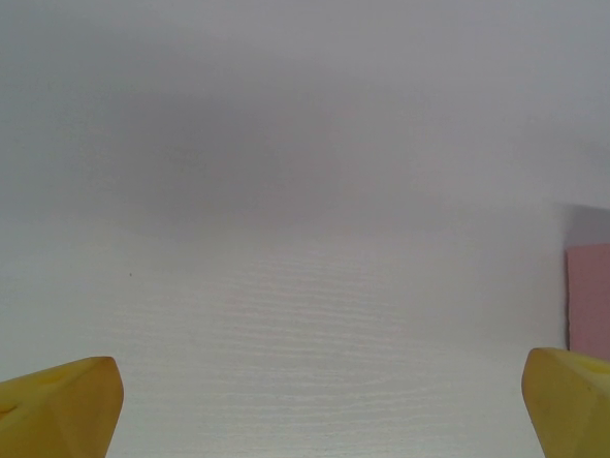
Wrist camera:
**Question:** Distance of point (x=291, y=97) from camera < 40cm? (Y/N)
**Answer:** Y

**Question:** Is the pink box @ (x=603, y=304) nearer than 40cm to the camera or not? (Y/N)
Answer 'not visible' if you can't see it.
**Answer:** Y

